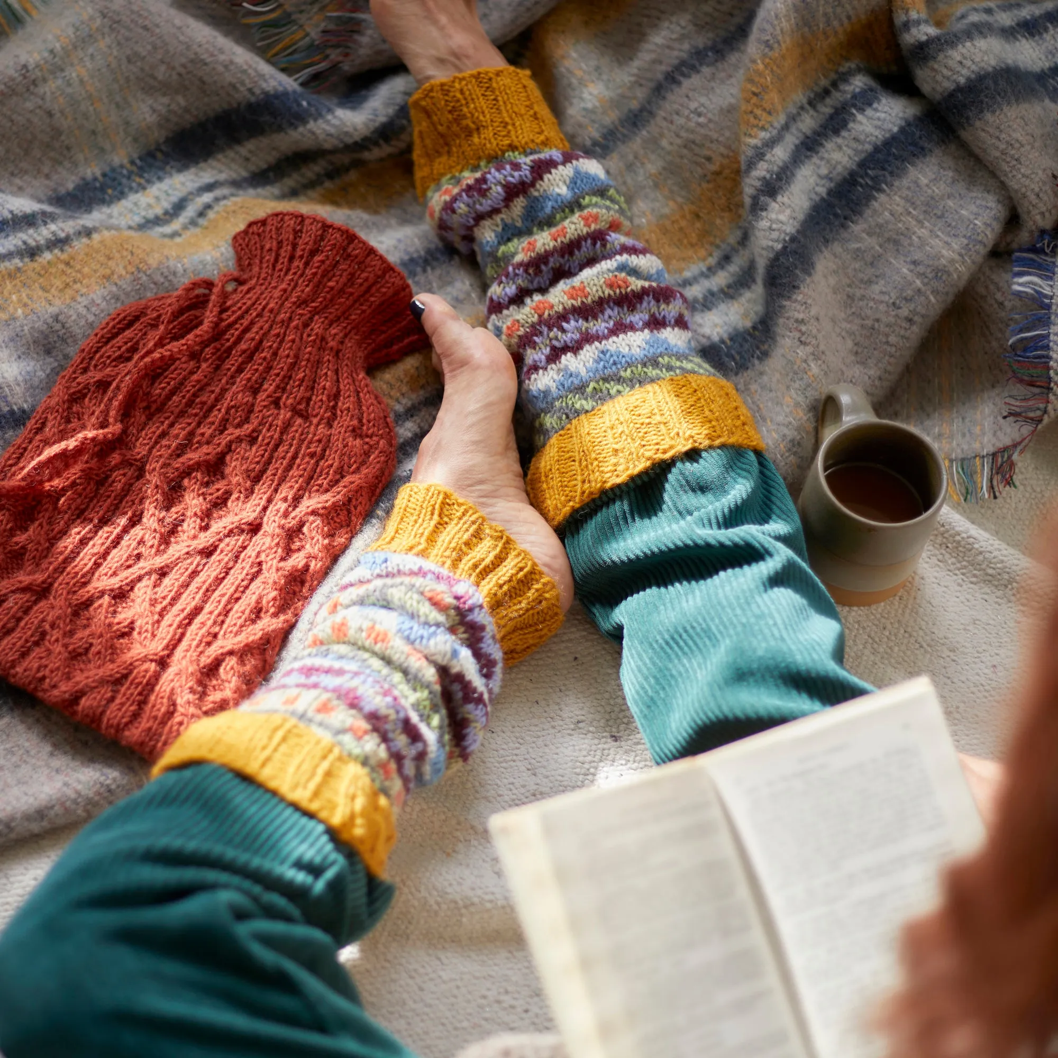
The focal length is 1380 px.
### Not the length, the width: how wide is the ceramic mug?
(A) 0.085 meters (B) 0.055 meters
(A)

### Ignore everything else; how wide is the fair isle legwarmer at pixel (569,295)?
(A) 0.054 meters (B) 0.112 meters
(B)

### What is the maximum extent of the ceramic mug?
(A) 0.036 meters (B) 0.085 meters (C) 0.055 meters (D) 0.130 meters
(D)

